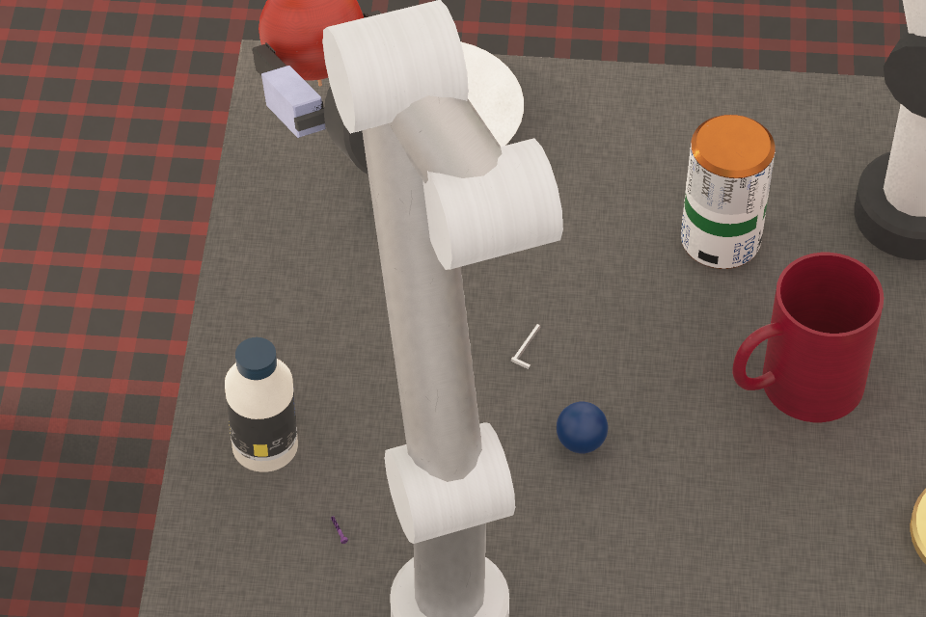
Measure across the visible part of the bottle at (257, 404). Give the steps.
Actual size ≈ 5.1 cm
Endpoints: (226, 407), (294, 401)
Size in pixels = √((294 − 226)² + (407 − 401)²) = 68 px
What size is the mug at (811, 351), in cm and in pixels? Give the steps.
Actual size ≈ 13.4 cm
Endpoints: (779, 409), (862, 263)
Size in pixels = √((862 − 779)² + (409 − 263)²) = 168 px
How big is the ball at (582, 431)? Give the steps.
Actual size ≈ 3.8 cm
Endpoints: (582, 402), (582, 452)
Size in pixels = 452 − 402 = 50 px
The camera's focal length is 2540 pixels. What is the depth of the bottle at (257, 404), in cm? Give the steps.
Depth = focal length × actual size / size in pixels = 2540 × 5.1 / 68 = 190.5 cm
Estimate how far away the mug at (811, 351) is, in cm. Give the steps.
Depth = focal length × actual size / size in pixels = 2540 × 13.4 / 168 = 202.6 cm
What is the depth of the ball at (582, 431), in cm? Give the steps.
Depth = focal length × actual size / size in pixels = 2540 × 3.8 / 50 = 193.0 cm
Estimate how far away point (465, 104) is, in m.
1.53
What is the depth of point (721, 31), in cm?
307.5
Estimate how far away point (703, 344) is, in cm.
202.2
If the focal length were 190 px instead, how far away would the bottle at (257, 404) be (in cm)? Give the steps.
Depth = focal length × actual size / size in pixels = 190 × 5.1 / 68 = 14.2 cm
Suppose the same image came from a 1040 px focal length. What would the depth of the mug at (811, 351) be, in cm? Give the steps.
Depth = focal length × actual size / size in pixels = 1040 × 13.4 / 168 = 83.0 cm
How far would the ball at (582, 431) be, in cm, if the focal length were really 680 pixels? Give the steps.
Depth = focal length × actual size / size in pixels = 680 × 3.8 / 50 = 51.7 cm
